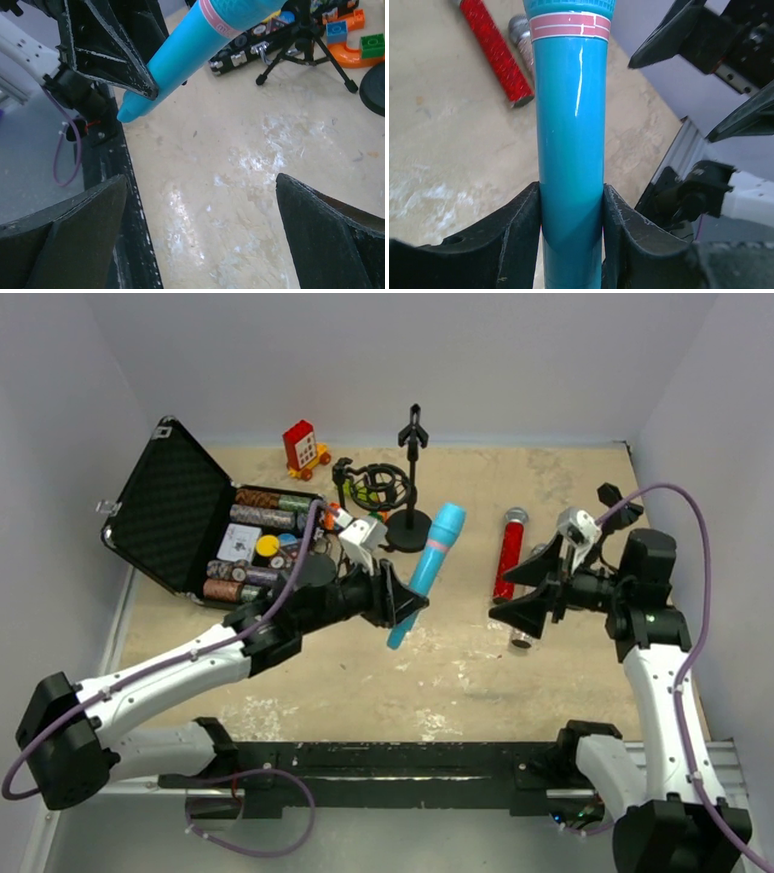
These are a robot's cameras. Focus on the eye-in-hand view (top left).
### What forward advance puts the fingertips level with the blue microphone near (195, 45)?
3.5 inches forward.

